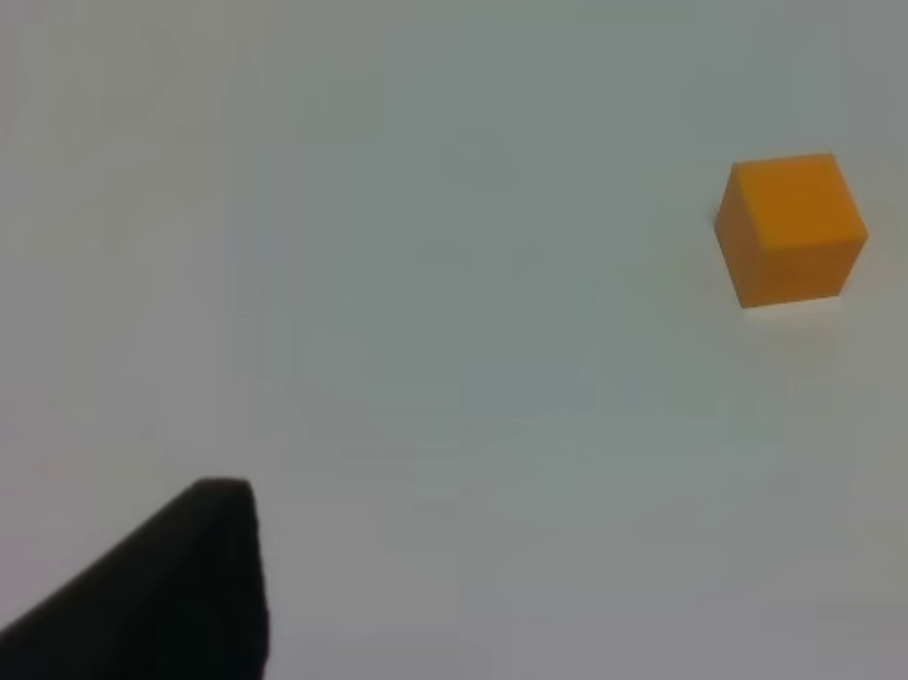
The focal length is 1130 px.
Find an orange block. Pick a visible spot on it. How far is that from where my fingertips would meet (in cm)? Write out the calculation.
Where the fingertips would meet: at (619, 515), depth ≈ 12.4 cm
Orange block: at (791, 233), depth ≈ 35.9 cm
Forward = object depth - fingertip depth = 35.9 - 12.4 = 23.5 cm
Right of the fingertips ≈ 6.1 cm
Down from the fingertips ≈ -3.2 cm
Total distance = √(forward² + right² + down²) = √(23.5² + 6.1² + (-3.2)²) = 24.5 cm
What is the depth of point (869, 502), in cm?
34.3
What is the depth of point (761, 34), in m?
0.453
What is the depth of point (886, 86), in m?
0.444
